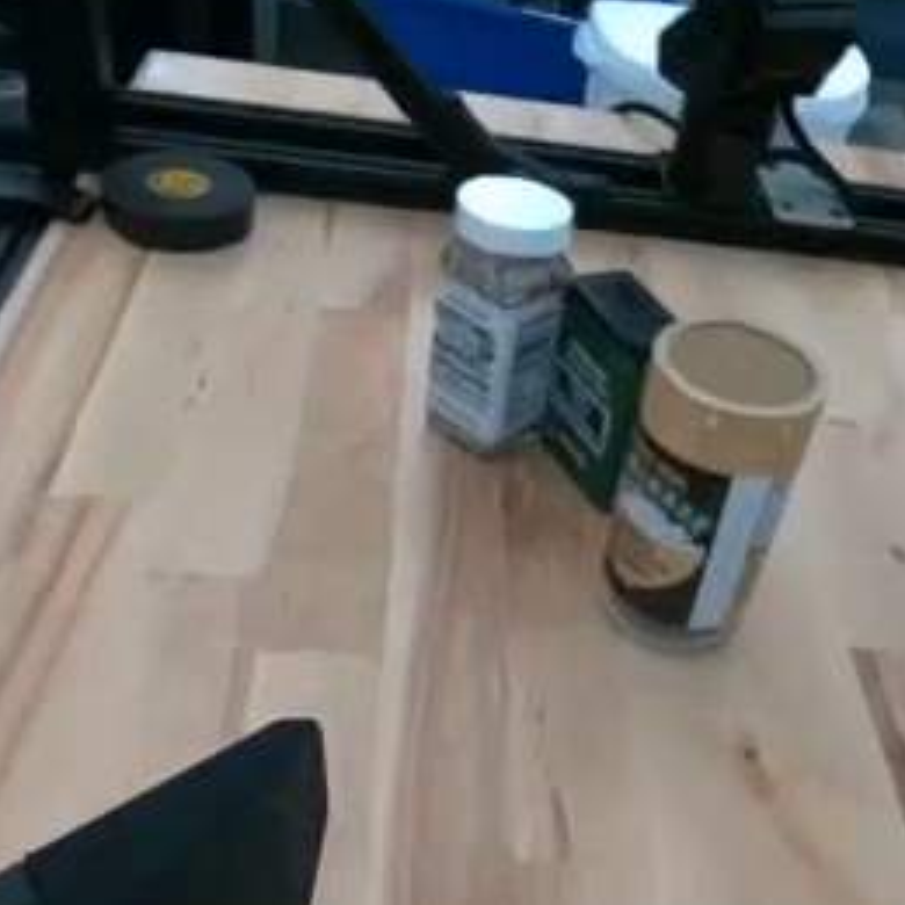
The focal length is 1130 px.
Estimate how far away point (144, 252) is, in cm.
56.9
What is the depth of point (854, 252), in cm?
69.1
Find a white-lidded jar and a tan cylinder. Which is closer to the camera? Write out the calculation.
White-lidded jar: pixel (502, 262), depth ≈ 43.1 cm
Tan cylinder: pixel (736, 384), depth ≈ 37.6 cm
Depths: 37.6 < 43.1
Answer: tan cylinder
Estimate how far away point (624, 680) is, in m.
0.412
